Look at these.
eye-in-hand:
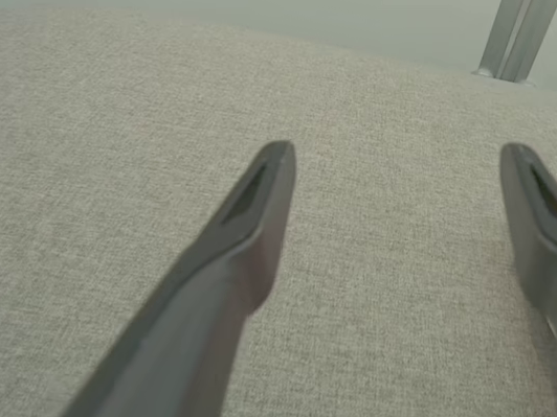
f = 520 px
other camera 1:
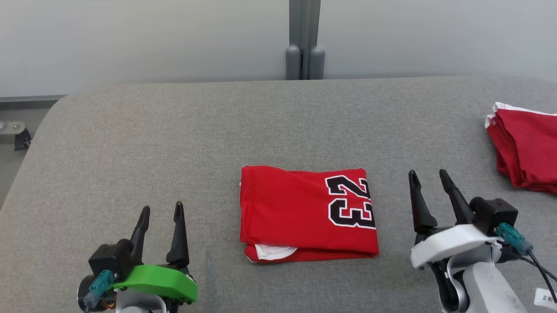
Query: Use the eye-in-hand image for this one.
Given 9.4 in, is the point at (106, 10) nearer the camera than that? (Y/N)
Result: N
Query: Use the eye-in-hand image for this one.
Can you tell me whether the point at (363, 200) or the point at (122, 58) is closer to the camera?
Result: the point at (363, 200)
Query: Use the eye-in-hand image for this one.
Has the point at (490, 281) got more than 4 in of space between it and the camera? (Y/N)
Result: Y
